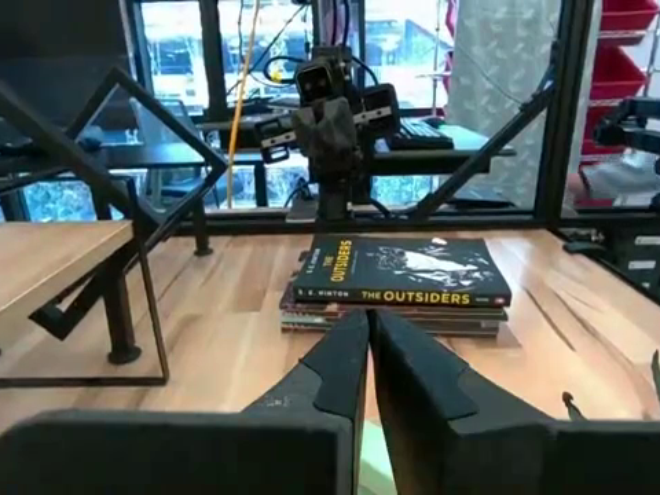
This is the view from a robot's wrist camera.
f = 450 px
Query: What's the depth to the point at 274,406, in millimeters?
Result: I'd say 60 mm.
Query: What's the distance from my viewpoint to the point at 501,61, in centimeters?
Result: Around 266.5 cm.
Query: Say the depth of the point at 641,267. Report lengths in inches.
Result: 31.4 in, roughly.
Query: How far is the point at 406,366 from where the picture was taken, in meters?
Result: The point at 406,366 sits about 0.075 m away.
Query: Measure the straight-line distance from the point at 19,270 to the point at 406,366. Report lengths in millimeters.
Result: 260 mm
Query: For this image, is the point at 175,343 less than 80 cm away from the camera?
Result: Yes.
